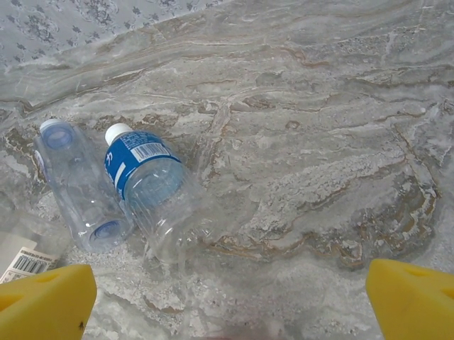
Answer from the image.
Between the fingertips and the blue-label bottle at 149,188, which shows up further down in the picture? the fingertips
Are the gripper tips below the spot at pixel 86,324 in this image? no
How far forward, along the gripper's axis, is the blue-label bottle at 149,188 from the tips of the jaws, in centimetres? 15.1
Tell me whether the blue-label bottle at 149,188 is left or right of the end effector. left
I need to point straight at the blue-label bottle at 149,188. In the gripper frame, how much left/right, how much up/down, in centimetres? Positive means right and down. [-7.2, 5.0]
